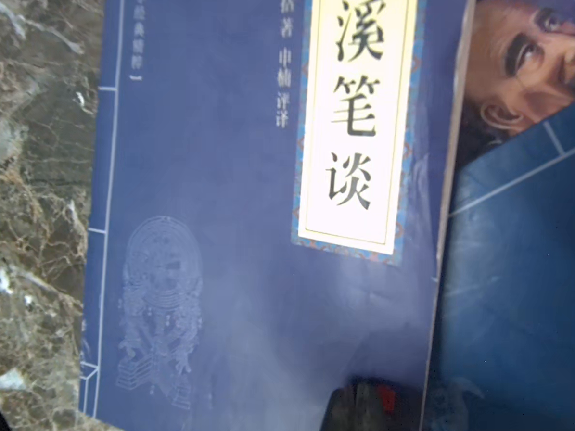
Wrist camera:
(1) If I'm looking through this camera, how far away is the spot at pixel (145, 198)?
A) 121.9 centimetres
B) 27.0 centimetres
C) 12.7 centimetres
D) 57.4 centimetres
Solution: C
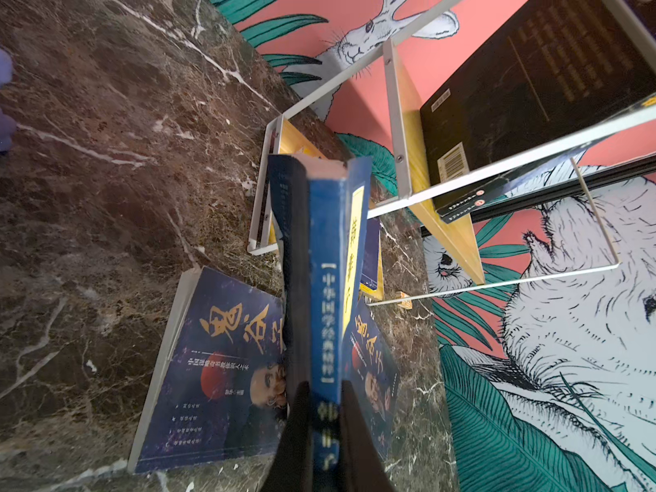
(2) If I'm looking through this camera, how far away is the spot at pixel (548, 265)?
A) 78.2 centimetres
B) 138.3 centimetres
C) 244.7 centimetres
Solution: A
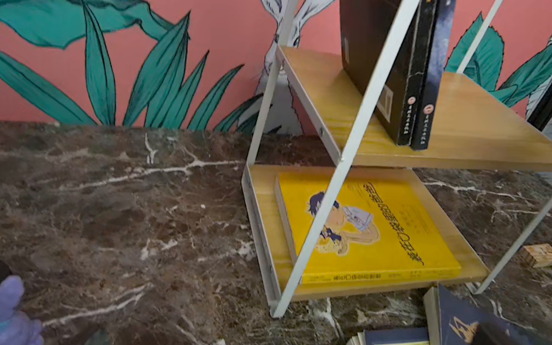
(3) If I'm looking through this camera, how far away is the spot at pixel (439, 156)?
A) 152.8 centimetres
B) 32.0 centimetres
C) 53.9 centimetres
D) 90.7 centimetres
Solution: B
